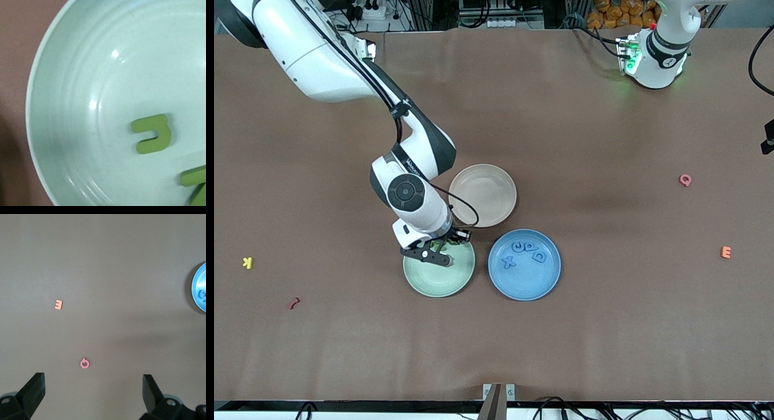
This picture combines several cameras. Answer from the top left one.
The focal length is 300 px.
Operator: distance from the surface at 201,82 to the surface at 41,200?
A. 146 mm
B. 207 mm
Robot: A. 146 mm
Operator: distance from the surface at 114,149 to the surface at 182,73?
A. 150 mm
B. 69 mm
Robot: B. 69 mm
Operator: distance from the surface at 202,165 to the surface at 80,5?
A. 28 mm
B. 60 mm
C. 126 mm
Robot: C. 126 mm
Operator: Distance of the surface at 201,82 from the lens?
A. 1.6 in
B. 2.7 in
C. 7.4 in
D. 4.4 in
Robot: C. 7.4 in
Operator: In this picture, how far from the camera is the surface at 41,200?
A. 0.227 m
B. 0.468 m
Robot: A. 0.227 m
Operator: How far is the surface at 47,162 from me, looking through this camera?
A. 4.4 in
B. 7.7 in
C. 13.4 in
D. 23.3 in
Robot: B. 7.7 in
